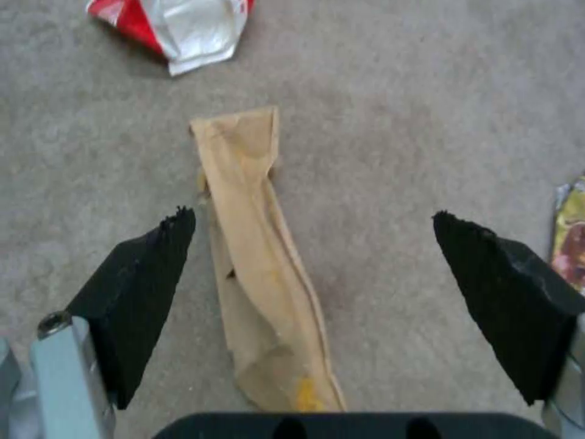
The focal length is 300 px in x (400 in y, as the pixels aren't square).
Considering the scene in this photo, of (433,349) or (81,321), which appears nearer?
(81,321)

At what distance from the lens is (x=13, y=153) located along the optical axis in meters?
0.224

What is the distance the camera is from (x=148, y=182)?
244mm

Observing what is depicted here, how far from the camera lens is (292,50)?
0.335 metres

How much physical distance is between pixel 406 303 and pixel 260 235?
154 mm

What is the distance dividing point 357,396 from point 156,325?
0.188 metres

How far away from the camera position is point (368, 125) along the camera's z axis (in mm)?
328

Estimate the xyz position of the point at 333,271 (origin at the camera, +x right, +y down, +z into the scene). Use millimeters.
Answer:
(36, 34, 262)

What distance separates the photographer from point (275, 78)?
1.034 ft

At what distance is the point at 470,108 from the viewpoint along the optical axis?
1.270 feet

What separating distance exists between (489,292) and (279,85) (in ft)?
0.862

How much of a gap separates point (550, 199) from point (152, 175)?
0.460m

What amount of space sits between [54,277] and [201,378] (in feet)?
0.379

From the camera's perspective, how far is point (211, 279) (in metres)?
0.232

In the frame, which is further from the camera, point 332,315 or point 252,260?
point 332,315

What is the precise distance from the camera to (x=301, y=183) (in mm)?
282

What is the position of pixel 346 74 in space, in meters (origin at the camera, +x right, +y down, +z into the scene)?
(0.062, -0.128, 0.345)

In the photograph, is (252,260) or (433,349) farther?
(433,349)

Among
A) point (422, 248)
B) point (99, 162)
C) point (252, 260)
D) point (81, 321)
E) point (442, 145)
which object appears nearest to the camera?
point (81, 321)

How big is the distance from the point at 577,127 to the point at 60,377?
0.618 meters

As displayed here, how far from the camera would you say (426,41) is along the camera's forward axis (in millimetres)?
409

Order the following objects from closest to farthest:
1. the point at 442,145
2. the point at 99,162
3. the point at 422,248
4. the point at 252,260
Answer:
the point at 252,260 < the point at 99,162 < the point at 422,248 < the point at 442,145

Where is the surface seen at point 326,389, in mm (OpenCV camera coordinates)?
(21, 80, 187)
